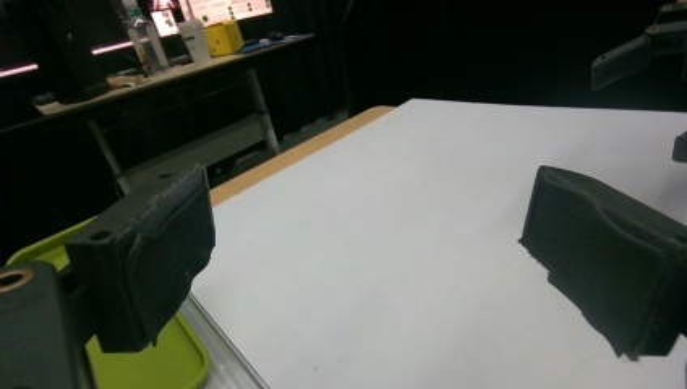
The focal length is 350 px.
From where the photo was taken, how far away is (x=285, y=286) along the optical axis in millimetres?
301

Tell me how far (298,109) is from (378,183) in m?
2.198

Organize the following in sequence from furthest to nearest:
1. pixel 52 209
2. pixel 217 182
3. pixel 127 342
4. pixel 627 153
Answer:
pixel 217 182 > pixel 52 209 > pixel 627 153 > pixel 127 342

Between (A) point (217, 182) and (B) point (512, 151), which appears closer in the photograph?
(B) point (512, 151)

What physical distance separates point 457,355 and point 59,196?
5.482ft

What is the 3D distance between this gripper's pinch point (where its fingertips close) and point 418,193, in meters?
0.289

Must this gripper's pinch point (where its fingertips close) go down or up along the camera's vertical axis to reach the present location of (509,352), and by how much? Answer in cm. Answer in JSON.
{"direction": "down", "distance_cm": 9.5}

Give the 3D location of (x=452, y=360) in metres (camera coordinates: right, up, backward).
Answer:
(0.067, -0.102, -0.216)

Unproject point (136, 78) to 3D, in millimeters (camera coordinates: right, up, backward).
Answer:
(-673, 379, -1138)

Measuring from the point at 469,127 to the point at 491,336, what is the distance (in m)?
0.366

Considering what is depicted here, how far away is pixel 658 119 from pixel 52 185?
1.783m

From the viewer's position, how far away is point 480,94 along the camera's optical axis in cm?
106.3

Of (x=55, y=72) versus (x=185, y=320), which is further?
(x=55, y=72)

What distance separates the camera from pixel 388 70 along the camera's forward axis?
1.368m

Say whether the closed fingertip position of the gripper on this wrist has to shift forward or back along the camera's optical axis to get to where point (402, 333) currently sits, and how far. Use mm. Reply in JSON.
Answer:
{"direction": "forward", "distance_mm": 128}

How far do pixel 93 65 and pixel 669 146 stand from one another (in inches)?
52.60

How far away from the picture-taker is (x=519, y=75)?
931 mm

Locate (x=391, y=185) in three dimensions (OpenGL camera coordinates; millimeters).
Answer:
(57, 11, -420)

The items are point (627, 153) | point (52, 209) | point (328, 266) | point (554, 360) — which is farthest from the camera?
point (52, 209)

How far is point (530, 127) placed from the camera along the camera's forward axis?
48.6 cm

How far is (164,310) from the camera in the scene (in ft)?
0.239

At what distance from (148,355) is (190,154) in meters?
1.602

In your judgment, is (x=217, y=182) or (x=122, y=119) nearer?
(x=122, y=119)

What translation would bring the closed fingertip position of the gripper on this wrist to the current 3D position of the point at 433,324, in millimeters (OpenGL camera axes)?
(52, -87, -129)

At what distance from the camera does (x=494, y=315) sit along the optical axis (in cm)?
23.8

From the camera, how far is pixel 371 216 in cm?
37.1

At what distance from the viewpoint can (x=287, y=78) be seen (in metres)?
2.400
